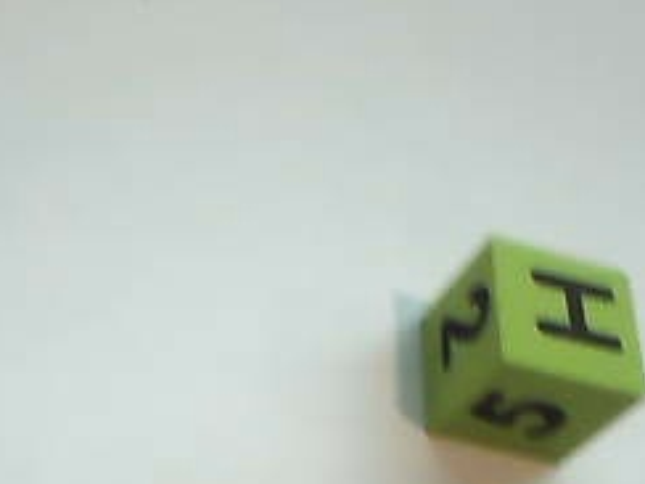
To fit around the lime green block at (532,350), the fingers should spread 7.4 centimetres.
